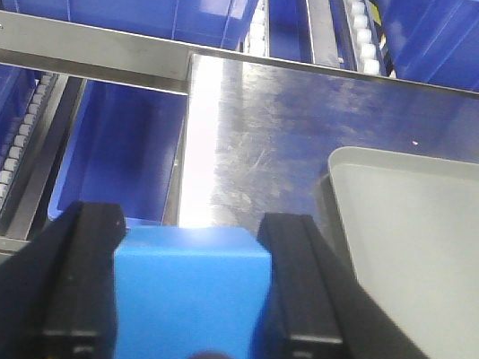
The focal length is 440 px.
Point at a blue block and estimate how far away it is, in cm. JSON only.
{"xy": [192, 308], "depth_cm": 9.1}
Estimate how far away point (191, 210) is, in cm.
38.4
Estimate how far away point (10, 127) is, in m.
1.128
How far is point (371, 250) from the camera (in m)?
0.374
